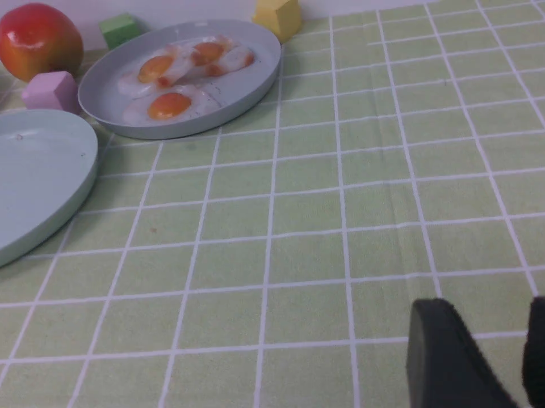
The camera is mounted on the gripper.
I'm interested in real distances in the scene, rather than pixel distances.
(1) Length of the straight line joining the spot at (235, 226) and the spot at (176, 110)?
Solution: 0.152 m
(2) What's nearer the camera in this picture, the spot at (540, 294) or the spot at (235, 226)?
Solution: the spot at (540, 294)
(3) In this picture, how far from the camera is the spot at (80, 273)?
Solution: 0.333 m
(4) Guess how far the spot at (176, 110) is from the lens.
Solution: 0.443 m
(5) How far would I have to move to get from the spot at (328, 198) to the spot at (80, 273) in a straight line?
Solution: 0.168 m
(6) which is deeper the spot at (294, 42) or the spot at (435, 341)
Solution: the spot at (294, 42)
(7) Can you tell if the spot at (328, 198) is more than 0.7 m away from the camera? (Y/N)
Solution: N
